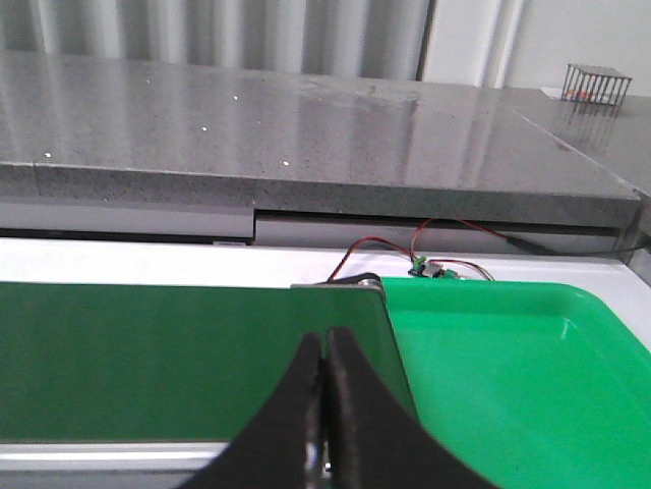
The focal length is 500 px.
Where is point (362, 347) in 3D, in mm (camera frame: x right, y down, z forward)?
(28, 80, 351)

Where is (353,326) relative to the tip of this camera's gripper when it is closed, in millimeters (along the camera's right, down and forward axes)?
(20, 37, 254)

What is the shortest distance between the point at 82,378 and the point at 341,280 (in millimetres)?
208

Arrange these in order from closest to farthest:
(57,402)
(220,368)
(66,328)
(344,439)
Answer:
(344,439) → (57,402) → (220,368) → (66,328)

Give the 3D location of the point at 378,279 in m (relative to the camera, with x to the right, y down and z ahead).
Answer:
(0.048, 0.040, 0.425)

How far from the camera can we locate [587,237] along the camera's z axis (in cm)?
61.0

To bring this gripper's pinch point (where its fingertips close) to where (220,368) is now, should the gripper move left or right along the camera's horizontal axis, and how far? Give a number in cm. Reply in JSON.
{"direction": "left", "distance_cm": 6.8}

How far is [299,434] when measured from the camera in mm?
72

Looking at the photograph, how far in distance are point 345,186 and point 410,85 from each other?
57.6 centimetres

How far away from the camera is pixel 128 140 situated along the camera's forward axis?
606mm

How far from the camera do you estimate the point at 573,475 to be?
1.139ft

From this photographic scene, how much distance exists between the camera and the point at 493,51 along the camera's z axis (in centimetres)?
106.9

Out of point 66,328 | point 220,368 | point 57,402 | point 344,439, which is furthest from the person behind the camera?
point 66,328

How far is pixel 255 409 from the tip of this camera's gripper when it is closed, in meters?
0.20

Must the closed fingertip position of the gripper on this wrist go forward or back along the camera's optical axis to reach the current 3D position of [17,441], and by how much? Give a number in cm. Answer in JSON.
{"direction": "forward", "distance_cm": 14.6}

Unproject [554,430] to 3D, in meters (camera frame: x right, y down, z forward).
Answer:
(0.175, 0.149, 0.381)

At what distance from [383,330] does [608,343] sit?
0.752 ft

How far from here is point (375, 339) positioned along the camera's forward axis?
0.36 m

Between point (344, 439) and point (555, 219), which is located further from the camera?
point (555, 219)

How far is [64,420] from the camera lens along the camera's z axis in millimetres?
277

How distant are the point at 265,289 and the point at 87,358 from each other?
0.445 ft

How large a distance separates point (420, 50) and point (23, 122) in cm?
77.4

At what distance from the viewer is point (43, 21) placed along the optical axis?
981mm

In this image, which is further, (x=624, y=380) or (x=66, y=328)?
(x=624, y=380)

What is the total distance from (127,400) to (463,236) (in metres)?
0.43

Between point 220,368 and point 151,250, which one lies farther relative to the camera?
point 151,250

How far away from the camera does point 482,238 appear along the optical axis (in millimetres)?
607
